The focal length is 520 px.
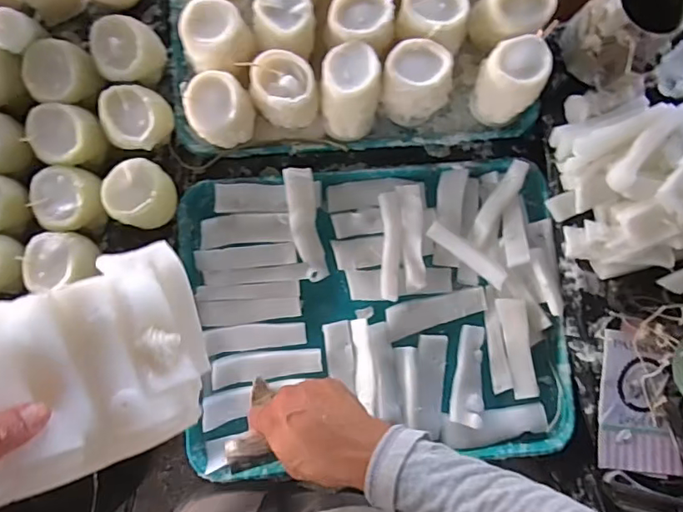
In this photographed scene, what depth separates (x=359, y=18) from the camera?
562mm

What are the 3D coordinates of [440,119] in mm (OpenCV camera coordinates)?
(122, -168, 646)

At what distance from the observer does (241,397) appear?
595mm

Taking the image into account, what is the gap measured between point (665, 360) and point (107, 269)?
55.3 centimetres

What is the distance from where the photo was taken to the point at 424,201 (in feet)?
2.052

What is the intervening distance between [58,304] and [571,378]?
1.715ft

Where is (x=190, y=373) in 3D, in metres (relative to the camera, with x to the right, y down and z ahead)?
(-0.111, 0.086, 0.385)

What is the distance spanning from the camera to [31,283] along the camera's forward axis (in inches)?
22.01

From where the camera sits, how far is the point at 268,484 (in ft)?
1.872

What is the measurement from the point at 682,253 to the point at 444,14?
0.357 meters

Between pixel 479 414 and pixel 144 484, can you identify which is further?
pixel 144 484

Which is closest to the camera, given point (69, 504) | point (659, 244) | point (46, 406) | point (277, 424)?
point (46, 406)

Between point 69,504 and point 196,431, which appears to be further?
point 69,504

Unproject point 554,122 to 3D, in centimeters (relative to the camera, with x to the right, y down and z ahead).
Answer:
(24.7, -15.5, 60.6)

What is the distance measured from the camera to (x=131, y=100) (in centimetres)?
58.5

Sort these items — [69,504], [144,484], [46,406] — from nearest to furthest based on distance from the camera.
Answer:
[46,406]
[69,504]
[144,484]

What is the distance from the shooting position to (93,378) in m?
0.357

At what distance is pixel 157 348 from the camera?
14.53 inches

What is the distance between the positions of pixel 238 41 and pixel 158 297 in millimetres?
326

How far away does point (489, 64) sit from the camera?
1.829 feet

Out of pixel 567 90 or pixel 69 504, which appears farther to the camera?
pixel 69 504

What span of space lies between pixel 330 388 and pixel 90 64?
1.468 feet

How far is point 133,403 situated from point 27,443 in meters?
0.065
